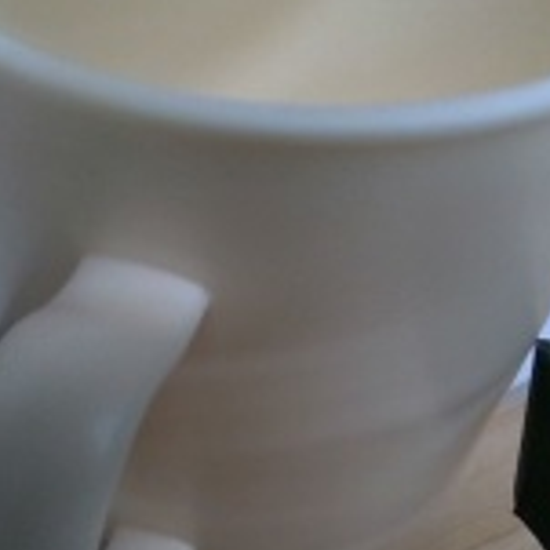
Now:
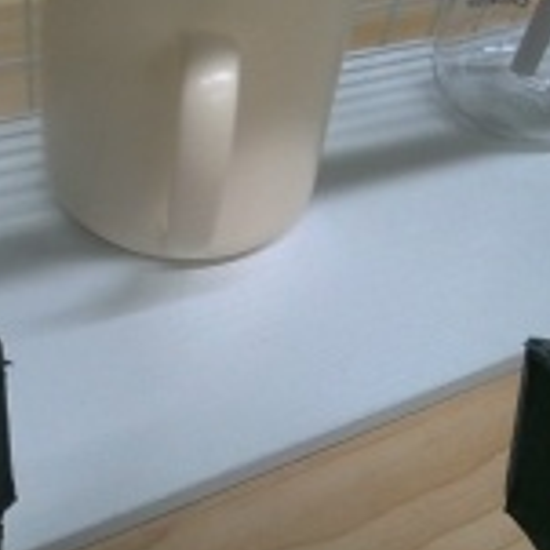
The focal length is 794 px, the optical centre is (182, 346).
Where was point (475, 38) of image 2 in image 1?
out of view
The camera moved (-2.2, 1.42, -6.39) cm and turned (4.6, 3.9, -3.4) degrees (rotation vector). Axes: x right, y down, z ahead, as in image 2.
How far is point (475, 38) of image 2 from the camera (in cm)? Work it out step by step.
In image 1: out of view, so can't triangulate
Estimated depth: about 27.6 cm
